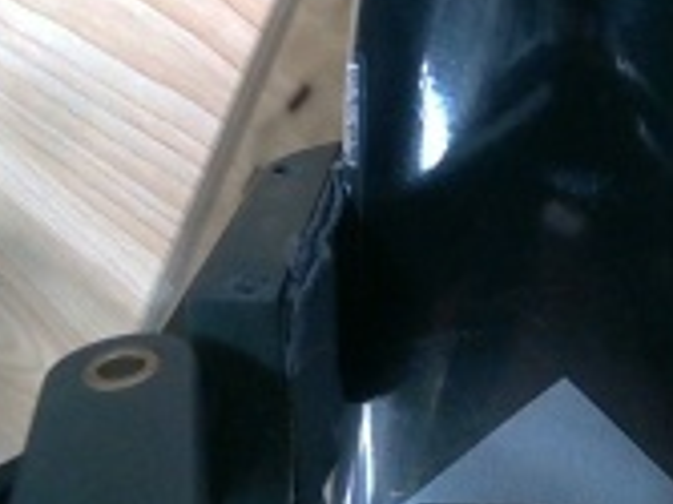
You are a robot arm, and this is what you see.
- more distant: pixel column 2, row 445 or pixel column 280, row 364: pixel column 2, row 445
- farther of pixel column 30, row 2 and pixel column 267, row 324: pixel column 30, row 2
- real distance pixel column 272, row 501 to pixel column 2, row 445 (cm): 24.8
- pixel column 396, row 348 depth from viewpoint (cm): 8.4
